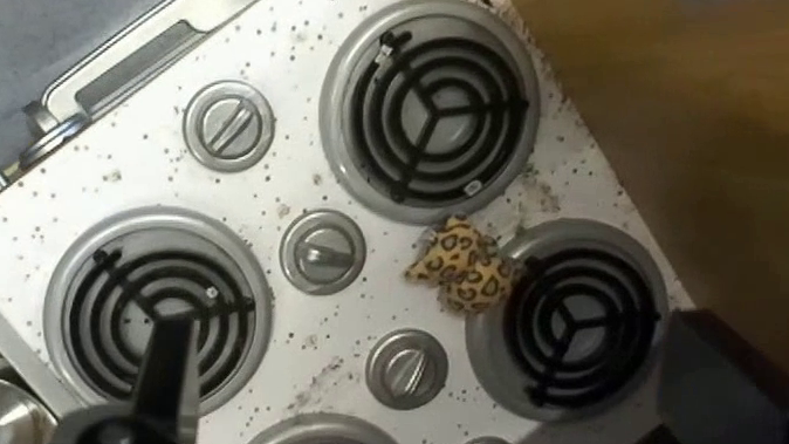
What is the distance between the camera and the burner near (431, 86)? 19.8 inches
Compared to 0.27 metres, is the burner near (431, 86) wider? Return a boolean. false
